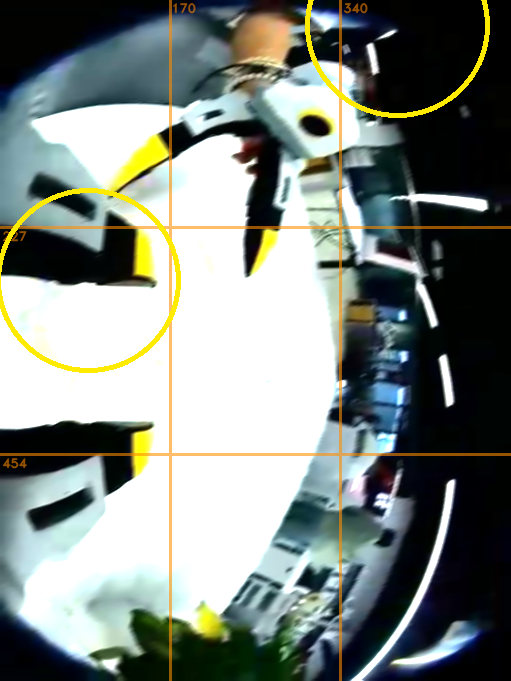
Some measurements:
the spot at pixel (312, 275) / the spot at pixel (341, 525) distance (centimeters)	220
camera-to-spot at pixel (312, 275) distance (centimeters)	70
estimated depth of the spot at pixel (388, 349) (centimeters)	486
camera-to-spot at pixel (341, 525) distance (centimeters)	154
